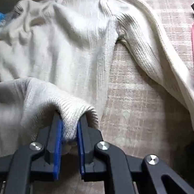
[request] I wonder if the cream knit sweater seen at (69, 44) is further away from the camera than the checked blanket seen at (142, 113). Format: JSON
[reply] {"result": true}
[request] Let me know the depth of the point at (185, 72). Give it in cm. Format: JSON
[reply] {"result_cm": 18.6}
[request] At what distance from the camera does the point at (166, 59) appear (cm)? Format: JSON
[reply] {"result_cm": 21.5}
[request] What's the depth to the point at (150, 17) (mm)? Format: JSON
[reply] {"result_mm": 254}
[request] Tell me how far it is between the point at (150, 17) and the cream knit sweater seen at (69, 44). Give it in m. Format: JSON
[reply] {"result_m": 0.168}
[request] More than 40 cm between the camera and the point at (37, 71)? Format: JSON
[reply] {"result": false}
